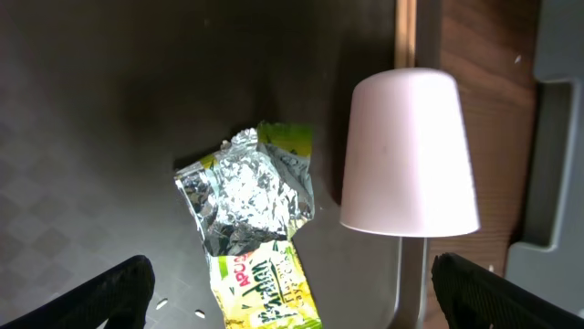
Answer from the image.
Tell me the gap between the fingertips and the wrapper @ x=246, y=186. Report lengths in centimeters. -> 7.0 cm
